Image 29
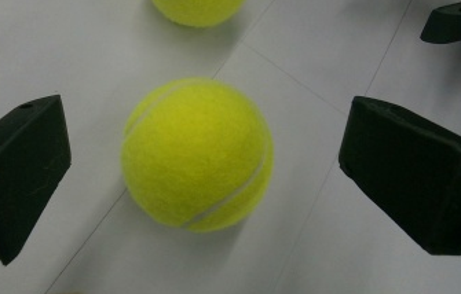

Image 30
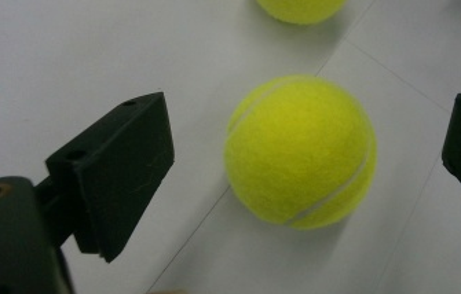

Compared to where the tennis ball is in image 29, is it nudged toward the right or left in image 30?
Right.
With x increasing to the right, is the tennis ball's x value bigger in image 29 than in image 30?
No.
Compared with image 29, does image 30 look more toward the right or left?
Left.
